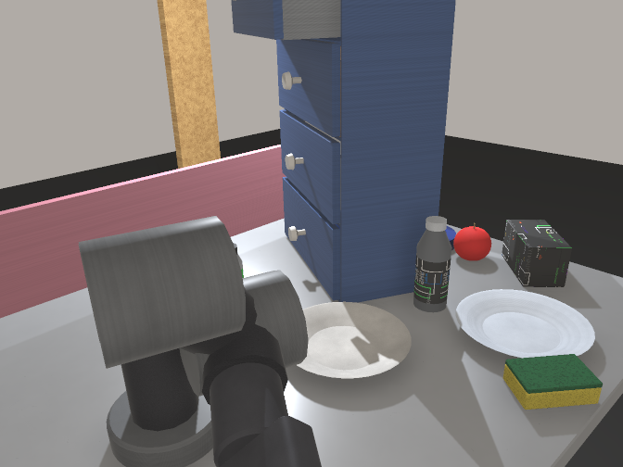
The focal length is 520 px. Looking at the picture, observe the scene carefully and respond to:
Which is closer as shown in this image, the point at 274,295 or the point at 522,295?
the point at 274,295

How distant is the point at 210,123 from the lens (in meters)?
2.77

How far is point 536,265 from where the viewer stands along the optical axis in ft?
2.84

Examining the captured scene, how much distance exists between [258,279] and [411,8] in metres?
0.43

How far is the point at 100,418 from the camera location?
2.010 ft

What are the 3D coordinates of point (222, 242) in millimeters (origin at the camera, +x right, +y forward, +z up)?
(-67, 391, -7)

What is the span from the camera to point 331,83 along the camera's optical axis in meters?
0.71

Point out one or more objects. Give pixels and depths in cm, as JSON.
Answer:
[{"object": "sponge", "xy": [552, 382], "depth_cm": 61.7}, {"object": "box", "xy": [536, 253], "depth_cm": 85.8}, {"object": "plate", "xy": [353, 340], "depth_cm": 74.3}, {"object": "bottle", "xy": [432, 267], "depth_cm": 78.5}]

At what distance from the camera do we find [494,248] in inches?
40.24

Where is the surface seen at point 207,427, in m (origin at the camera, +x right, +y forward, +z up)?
(-0.111, 0.552, -0.206)

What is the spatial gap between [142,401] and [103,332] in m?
0.22

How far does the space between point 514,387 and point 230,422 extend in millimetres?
397

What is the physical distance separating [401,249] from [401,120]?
0.20m

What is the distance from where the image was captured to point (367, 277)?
83.4 cm

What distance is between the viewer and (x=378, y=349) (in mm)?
723

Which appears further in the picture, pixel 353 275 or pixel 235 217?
pixel 235 217

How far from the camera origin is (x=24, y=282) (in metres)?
1.00

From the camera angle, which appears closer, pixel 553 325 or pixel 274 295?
pixel 274 295
